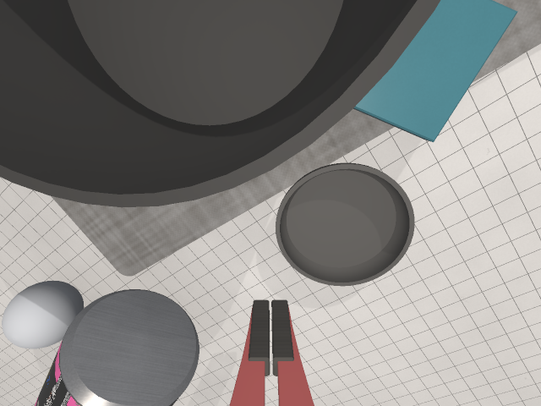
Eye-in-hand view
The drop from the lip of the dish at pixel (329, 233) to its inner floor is 10 mm.
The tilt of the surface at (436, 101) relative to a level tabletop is 0°.
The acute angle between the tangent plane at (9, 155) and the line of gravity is 3°.
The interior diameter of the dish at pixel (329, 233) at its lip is 66 mm.
